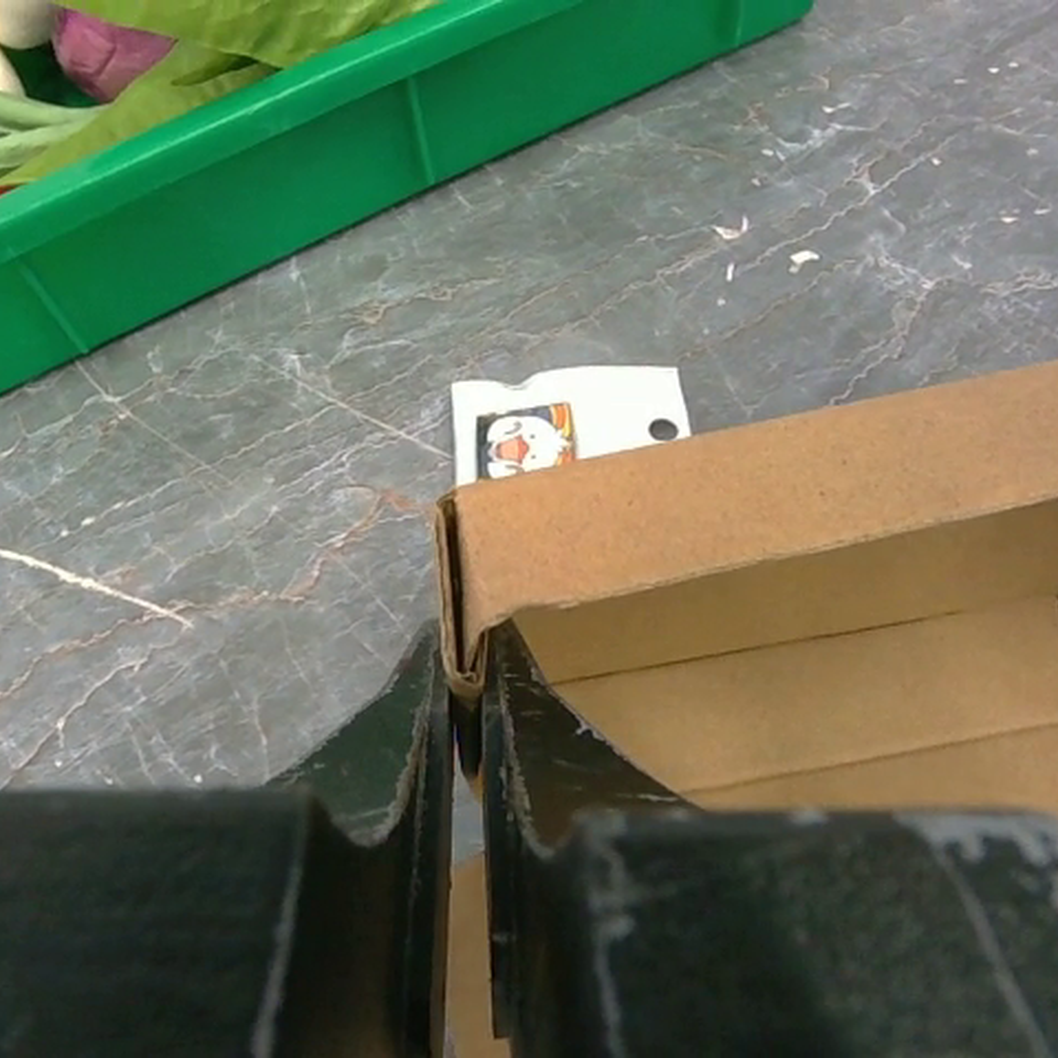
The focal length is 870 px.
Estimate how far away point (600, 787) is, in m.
0.034
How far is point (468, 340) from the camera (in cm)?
26.4
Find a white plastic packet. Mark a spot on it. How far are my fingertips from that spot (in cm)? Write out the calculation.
Where the fingertips would meet: pixel (469, 644), depth ≈ 14.9 cm
White plastic packet: pixel (574, 413), depth ≈ 23.6 cm
Forward = object depth − fingertip depth = 23.6 − 14.9 = 8.7 cm
Right of the fingertips ≈ 2.7 cm
Down from the fingertips ≈ -5.1 cm
Distance = √(forward² + right² + down²) = √(8.7² + 2.7² + (-5.1)²) = 10.4 cm
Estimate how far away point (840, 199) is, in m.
0.277
